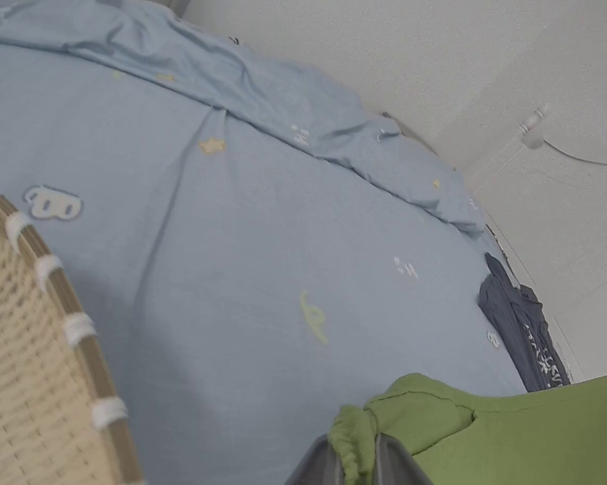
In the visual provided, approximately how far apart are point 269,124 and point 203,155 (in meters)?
0.166

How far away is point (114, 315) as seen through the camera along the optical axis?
152mm

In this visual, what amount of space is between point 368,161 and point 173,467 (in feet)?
1.767

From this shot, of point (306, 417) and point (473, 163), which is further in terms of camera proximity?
point (473, 163)

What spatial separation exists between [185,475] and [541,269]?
1124 millimetres

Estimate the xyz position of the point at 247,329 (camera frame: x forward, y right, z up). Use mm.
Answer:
(192, -42, -61)

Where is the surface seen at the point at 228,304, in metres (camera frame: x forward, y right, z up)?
(0.199, -0.056, -0.044)

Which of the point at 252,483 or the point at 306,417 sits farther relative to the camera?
the point at 306,417

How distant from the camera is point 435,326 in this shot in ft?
1.041

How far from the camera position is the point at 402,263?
38.2 centimetres

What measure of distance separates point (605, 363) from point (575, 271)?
0.329 m

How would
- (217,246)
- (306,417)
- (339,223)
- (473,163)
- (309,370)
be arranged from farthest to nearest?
(473,163)
(339,223)
(217,246)
(309,370)
(306,417)

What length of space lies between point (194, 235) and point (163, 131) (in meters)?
0.162

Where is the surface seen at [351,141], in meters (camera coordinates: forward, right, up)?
(0.514, 0.087, 0.197)

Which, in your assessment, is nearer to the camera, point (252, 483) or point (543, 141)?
point (252, 483)

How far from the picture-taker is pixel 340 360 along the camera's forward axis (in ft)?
0.689

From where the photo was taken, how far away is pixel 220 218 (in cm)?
25.5

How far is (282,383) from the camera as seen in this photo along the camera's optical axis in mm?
174

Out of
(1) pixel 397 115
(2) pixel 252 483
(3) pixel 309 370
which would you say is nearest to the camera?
(2) pixel 252 483

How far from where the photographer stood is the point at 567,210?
713mm

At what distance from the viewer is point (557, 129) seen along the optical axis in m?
0.819

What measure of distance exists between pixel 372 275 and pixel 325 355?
13.9 cm

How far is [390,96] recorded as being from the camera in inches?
54.90
